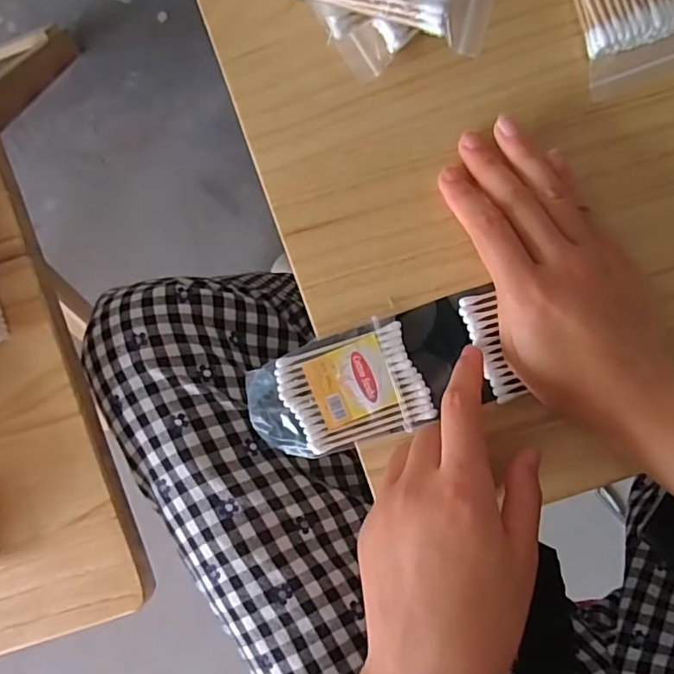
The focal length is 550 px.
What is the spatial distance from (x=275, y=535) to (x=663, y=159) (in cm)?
29.5

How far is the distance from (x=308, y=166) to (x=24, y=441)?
229mm

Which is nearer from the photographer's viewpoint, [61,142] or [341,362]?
[341,362]

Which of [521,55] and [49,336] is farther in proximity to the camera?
[49,336]

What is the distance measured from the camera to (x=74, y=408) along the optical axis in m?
0.332

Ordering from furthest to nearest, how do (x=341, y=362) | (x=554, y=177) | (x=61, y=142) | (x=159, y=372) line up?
1. (x=61, y=142)
2. (x=159, y=372)
3. (x=341, y=362)
4. (x=554, y=177)

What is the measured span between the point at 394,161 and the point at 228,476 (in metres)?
0.197

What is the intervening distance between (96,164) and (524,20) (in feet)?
2.481

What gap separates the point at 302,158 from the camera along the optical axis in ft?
1.004

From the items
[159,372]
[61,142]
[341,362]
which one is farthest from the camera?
[61,142]

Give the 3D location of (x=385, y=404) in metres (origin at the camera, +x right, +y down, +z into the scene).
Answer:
(0.027, 0.037, 0.296)

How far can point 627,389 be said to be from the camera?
241 millimetres

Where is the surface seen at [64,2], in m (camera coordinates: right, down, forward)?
(-0.392, -0.486, 0.867)

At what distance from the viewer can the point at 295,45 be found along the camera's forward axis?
0.307 metres

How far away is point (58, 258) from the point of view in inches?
34.79

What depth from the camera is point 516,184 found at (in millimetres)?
267

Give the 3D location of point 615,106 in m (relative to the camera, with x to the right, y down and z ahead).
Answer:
(0.148, -0.122, 0.283)

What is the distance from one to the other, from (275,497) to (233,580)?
5.1 centimetres

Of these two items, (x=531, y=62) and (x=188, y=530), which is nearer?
(x=531, y=62)

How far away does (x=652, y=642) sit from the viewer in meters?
0.298

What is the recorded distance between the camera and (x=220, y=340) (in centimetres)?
35.3

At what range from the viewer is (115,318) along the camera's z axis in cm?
35.0

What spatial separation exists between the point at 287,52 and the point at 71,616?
34.4 cm
